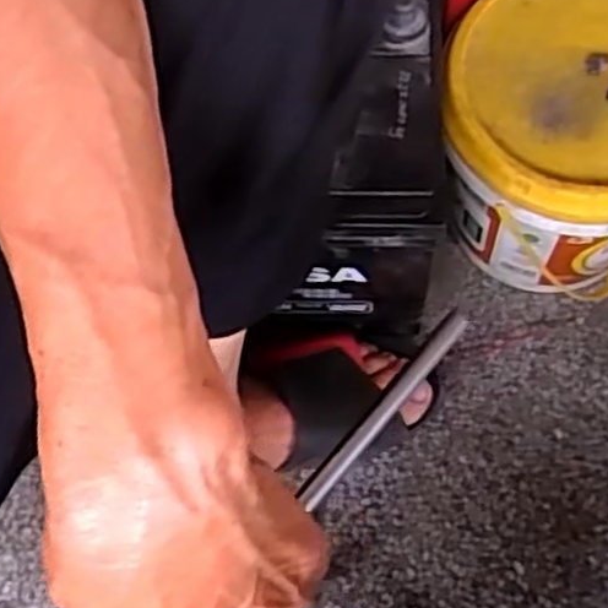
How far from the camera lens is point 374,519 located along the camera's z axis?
2.009 feet

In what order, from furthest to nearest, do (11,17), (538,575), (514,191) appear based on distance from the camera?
(538,575), (514,191), (11,17)

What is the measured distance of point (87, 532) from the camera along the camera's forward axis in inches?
8.85

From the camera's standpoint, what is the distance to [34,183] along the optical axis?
8.76 inches

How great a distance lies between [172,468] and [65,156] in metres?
0.081

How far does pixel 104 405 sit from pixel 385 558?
16.52 inches

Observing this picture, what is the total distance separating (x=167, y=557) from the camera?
0.749ft

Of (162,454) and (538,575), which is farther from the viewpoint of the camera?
(538,575)

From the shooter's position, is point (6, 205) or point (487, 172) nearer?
point (6, 205)

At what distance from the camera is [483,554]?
1.962 ft

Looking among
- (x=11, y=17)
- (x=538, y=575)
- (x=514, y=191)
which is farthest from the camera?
(x=538, y=575)

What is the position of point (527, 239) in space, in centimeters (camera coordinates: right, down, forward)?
(14.7, -4.2, 58.3)

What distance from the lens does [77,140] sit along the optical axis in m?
0.224

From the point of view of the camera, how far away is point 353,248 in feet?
1.633

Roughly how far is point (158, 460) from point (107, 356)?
0.028 m

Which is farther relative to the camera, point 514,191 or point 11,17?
point 514,191

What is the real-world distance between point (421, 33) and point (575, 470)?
1.029 feet

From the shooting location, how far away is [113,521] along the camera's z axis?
0.223m

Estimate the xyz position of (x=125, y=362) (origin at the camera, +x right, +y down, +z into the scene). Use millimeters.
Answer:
(-44, 14, 223)

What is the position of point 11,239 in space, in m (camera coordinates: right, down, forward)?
(-0.072, -0.016, 0.224)

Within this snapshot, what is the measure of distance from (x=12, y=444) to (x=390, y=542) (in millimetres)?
333

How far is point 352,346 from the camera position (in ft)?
2.001

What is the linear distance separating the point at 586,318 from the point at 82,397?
1.650 feet
